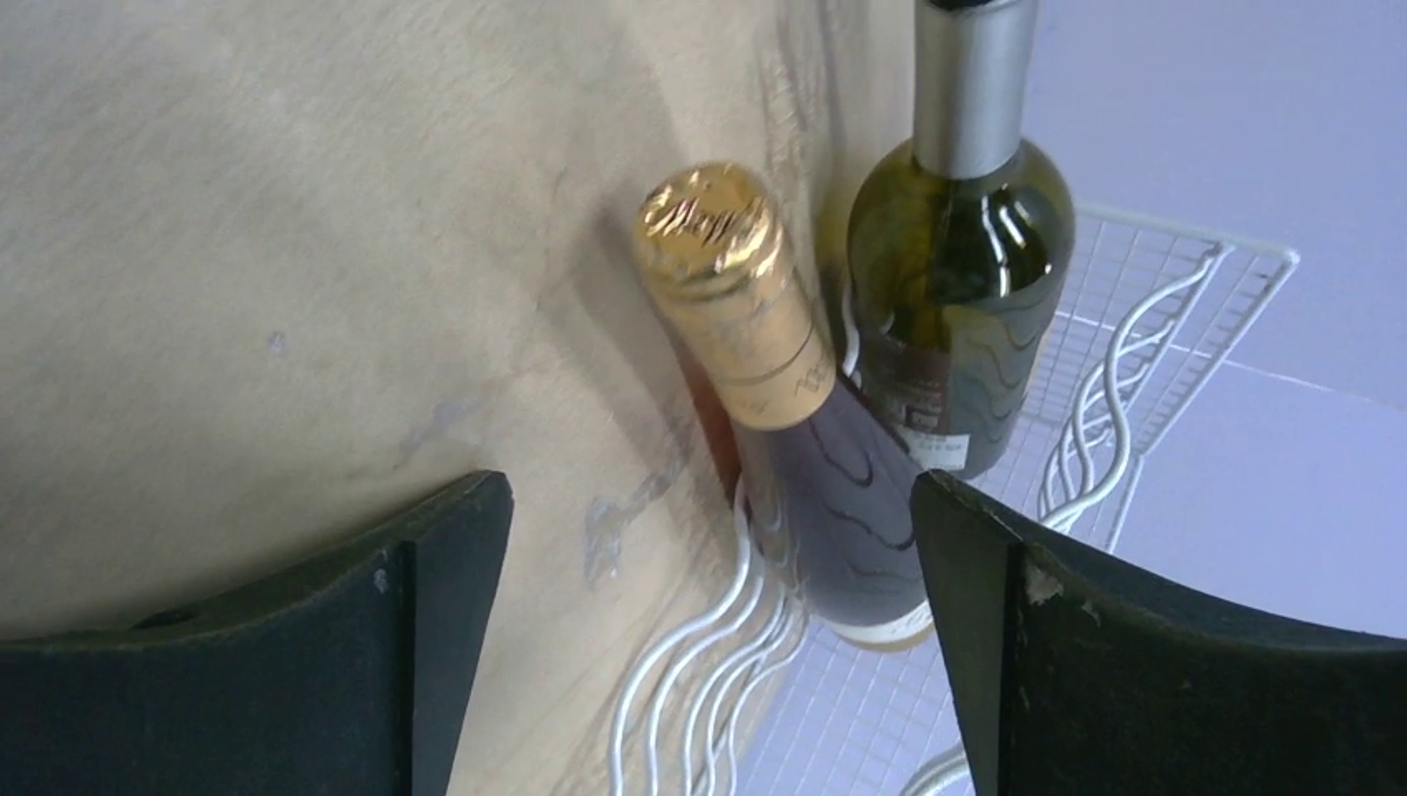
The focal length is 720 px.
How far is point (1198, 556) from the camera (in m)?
0.545
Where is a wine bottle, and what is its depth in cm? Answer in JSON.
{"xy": [959, 236], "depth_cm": 21.4}
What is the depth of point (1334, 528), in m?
0.541
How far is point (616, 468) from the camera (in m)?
0.197
